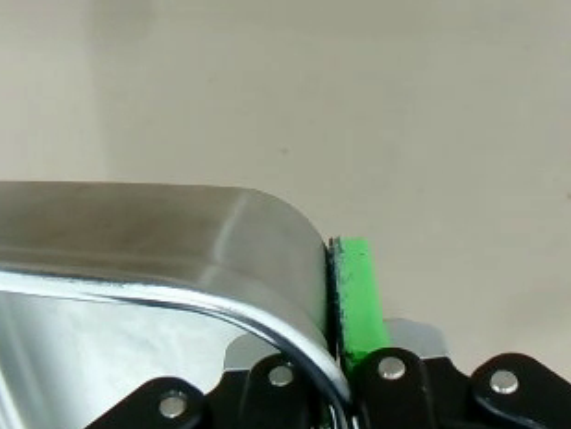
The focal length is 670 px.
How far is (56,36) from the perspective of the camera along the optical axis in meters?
0.283

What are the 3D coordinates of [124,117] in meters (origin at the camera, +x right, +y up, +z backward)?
(-0.073, 0.042, -0.295)

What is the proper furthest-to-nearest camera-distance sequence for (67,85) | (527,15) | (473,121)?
1. (67,85)
2. (473,121)
3. (527,15)

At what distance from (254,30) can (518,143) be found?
0.118 metres

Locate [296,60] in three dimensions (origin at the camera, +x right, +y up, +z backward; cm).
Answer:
(0.4, 6.2, -26.7)

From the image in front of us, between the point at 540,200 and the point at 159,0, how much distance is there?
0.182 metres

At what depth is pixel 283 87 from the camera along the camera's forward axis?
0.273 metres

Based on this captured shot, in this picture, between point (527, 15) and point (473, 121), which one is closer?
point (527, 15)

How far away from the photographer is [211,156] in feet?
0.968

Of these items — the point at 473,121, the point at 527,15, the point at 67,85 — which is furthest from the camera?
the point at 67,85

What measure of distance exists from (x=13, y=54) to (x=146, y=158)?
0.264ft

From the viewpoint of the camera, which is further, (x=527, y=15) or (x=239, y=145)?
(x=239, y=145)

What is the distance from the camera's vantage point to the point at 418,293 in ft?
1.013

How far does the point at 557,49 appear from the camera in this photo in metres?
0.243

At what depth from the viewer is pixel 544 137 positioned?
0.262 meters

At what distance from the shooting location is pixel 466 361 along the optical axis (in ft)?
1.053

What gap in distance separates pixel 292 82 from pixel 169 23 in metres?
0.058

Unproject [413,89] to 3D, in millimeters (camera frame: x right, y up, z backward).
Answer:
(51, 50, -263)

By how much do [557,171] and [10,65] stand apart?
0.827 ft

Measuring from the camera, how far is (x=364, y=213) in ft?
0.965

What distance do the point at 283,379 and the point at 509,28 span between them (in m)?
0.189

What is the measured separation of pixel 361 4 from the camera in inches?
9.87
